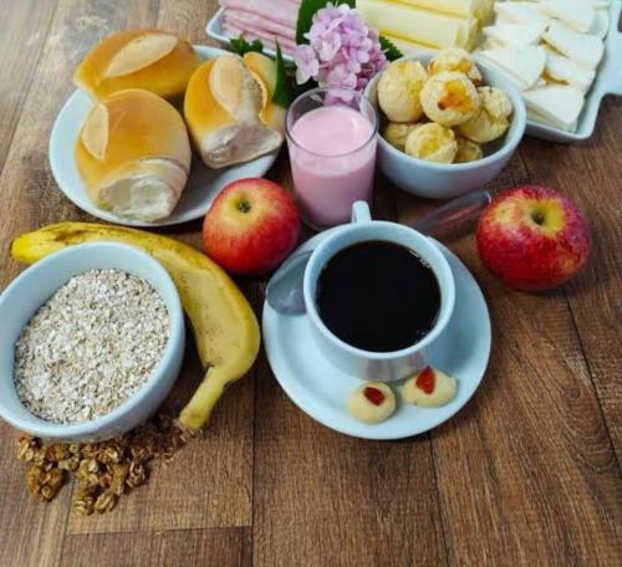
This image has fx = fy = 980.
[request] Can you estimate how wide the white coffee cup actually is (cm)? Number only.
[reply] 9.6
[request] Could you tell me the width of the white oval plate @ (197, 178) (cm)? Number only.
[reply] 16.3
[request] how wide would u say the bread roll @ (134, 154) is
In cm, please. Number only.
[reply] 8.3
[request] Next, the distance between the white oval plate @ (197, 178) and the tall drinking glass @ (331, 153). In cm, please. Number only.
[reply] 11.5
